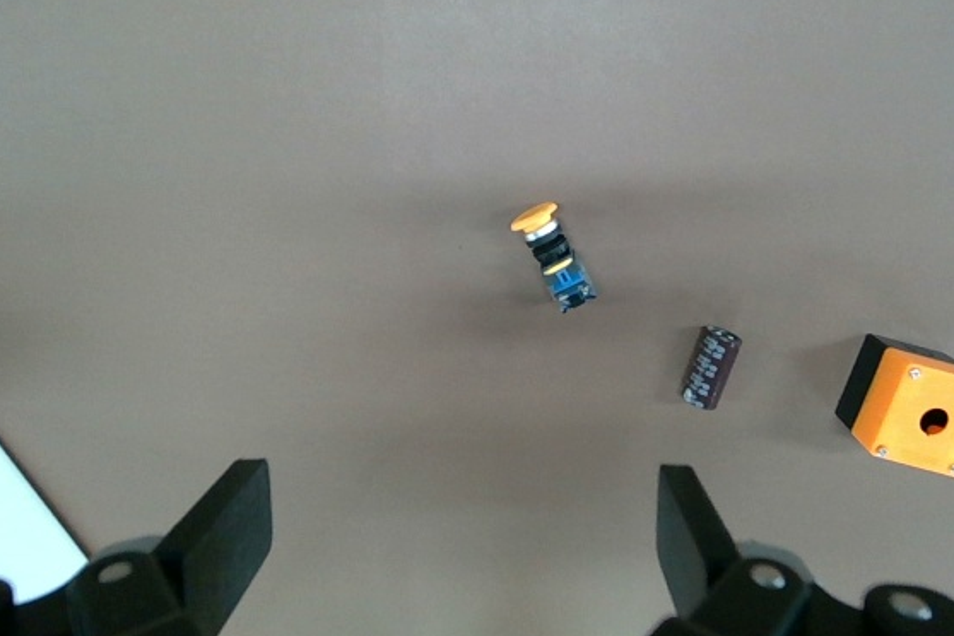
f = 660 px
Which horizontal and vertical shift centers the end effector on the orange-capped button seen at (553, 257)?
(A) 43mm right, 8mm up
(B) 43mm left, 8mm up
A
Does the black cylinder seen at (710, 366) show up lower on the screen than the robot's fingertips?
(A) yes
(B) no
B
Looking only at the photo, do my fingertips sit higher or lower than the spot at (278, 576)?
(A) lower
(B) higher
B
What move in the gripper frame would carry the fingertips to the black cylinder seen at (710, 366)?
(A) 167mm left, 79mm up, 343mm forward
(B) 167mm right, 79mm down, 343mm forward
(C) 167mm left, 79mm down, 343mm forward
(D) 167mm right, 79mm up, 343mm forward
B
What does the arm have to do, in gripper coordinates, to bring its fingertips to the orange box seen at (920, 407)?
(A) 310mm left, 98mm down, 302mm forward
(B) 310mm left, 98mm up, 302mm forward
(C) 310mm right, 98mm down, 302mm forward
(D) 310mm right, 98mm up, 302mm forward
C
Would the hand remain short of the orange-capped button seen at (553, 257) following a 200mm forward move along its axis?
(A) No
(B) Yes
B
